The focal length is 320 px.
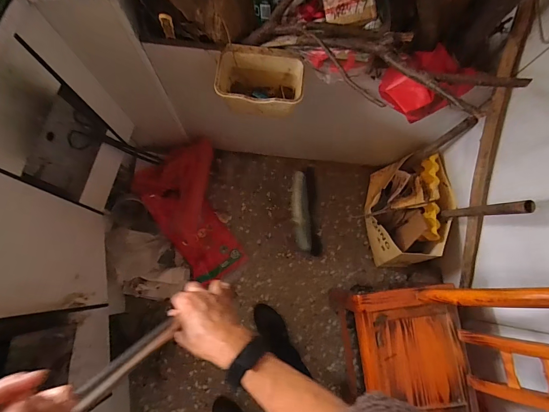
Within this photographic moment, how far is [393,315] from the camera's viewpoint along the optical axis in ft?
2.831

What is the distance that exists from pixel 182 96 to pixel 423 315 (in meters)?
1.068

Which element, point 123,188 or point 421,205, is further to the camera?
point 123,188

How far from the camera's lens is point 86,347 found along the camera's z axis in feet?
2.722

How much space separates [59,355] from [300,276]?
0.789m

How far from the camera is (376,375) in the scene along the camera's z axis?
83.1 centimetres

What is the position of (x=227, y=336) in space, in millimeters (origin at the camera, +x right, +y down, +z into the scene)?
(-57, 159, 386)

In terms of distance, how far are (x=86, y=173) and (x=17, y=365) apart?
506 mm

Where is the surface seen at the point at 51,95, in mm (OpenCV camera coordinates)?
(-509, -253, 722)

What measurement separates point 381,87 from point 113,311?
1037 millimetres

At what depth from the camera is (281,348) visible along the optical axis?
110.6 centimetres

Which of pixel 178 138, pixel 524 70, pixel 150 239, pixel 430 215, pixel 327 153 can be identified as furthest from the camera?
pixel 327 153

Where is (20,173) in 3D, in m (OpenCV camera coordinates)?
(-0.553, -0.072, 0.690)

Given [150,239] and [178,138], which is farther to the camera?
[178,138]

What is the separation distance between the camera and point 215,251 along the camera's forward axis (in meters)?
1.230

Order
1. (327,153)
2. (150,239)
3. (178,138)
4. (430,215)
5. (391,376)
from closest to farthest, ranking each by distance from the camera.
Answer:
(391,376) → (430,215) → (150,239) → (178,138) → (327,153)

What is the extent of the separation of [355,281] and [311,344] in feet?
0.944

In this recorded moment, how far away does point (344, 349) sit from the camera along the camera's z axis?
117.7cm

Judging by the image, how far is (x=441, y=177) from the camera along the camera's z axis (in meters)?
1.058

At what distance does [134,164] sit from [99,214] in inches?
11.78

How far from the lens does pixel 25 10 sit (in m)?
0.598

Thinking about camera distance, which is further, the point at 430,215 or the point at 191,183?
the point at 191,183

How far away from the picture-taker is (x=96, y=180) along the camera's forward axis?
0.959m
